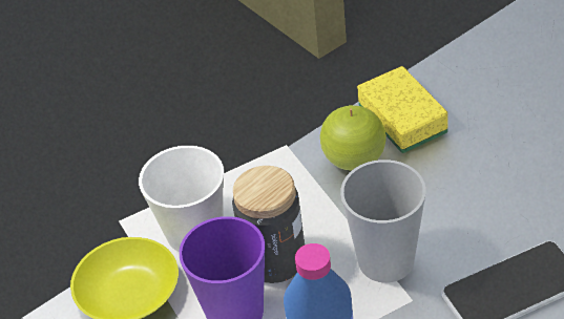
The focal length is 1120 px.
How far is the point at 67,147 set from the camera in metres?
2.46

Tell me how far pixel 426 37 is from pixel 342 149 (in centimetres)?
140.2

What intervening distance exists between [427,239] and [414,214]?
124mm

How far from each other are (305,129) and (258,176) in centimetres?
129.1

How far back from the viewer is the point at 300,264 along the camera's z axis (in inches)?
37.70

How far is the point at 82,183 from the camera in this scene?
237.5cm

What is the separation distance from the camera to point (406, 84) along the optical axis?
1.34 metres

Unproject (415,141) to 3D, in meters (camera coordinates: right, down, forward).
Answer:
(0.156, -0.022, 1.304)

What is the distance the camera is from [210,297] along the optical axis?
1.09 m

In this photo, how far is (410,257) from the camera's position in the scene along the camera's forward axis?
45.65 inches

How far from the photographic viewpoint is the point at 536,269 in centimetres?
116.2

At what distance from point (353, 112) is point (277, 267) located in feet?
0.69

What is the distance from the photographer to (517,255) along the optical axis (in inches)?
46.35

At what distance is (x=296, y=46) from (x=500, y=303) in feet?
5.09

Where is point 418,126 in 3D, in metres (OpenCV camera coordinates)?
(0.158, -0.038, 1.292)

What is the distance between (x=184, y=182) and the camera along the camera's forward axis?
1245mm

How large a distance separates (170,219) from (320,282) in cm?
26.2

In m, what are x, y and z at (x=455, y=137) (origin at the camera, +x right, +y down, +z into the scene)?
(0.205, -0.026, 1.318)
